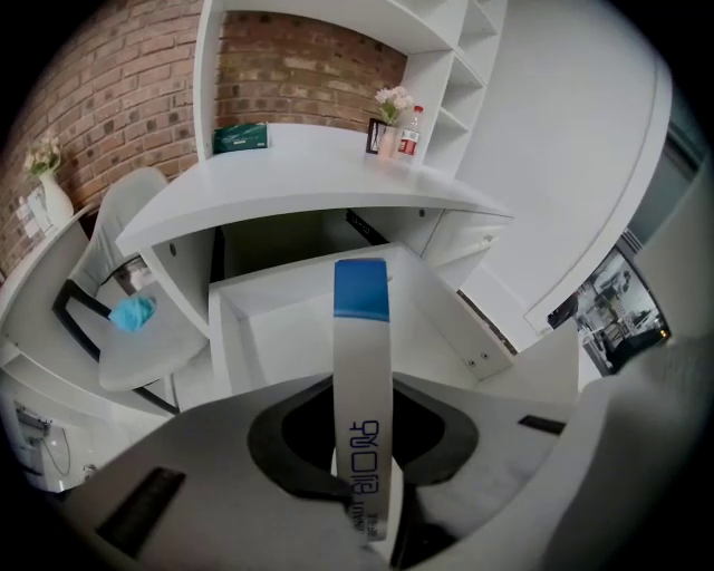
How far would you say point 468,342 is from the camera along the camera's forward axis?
24.5cm

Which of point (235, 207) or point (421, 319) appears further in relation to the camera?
point (421, 319)

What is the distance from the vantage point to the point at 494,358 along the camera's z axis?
206 millimetres

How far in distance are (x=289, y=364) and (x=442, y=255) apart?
0.369 metres

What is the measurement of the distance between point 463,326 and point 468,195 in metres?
0.311

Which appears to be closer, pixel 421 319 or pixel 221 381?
pixel 221 381

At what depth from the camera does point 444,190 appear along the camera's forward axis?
282 mm

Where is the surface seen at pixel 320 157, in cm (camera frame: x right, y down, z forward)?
(-7.5, -26.3, 29.3)

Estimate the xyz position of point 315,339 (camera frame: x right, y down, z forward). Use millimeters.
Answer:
(-65, 84, 248)

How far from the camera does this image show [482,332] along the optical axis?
0.720 ft

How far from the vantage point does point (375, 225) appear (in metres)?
0.423

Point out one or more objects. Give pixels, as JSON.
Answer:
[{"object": "green box", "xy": [240, 136]}, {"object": "bottle", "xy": [412, 132]}, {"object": "flower vase", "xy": [389, 117]}]

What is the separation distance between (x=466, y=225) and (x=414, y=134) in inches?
17.85

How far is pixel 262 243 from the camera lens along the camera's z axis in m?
0.664

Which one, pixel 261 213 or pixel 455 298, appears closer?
pixel 261 213

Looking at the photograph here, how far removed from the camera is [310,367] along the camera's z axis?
0.219m

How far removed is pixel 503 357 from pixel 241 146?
2.508ft

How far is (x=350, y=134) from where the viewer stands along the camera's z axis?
1.835 feet
